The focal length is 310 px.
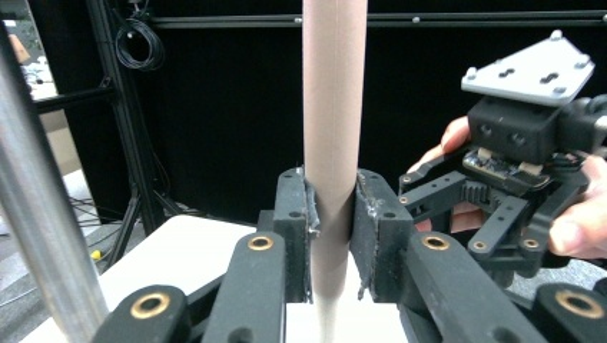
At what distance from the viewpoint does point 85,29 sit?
44.57 inches

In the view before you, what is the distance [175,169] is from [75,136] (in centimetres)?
40.9

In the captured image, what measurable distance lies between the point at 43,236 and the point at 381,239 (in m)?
0.107

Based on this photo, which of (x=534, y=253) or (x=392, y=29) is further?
(x=392, y=29)

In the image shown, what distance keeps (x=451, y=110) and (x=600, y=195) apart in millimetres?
927

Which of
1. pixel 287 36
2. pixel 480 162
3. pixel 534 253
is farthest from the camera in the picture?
pixel 287 36

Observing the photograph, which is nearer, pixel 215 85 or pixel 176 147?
pixel 215 85

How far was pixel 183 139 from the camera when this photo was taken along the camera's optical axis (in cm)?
138.3

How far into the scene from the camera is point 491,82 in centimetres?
18.1

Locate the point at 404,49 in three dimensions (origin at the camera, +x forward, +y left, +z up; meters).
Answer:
(0.981, -0.320, 0.389)

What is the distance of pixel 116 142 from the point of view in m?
1.351

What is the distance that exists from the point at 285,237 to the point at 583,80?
0.184 meters

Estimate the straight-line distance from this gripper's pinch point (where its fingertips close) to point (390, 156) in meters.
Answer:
1.074

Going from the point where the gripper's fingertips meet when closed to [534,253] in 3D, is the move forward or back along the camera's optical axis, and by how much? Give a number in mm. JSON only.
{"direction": "forward", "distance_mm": 38}

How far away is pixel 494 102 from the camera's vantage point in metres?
0.188

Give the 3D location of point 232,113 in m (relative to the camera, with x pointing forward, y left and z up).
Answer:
(1.256, 0.286, 0.235)

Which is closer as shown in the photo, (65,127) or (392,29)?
(392,29)

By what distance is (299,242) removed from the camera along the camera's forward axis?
7.9 cm

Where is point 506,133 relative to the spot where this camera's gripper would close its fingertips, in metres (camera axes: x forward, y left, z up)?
(0.068, -0.110, 0.030)

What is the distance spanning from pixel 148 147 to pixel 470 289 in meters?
1.527

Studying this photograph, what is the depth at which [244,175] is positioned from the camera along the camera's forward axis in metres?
1.369

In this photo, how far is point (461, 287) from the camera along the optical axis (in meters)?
0.056

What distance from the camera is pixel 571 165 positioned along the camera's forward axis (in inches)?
7.00

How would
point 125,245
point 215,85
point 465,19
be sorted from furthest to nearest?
point 125,245 > point 215,85 > point 465,19

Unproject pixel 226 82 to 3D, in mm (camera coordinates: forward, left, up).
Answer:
(1204, 297, 348)

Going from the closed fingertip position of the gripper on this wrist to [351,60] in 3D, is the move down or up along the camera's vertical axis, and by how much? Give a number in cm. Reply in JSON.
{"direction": "up", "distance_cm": 3.6}

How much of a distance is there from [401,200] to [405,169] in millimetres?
991
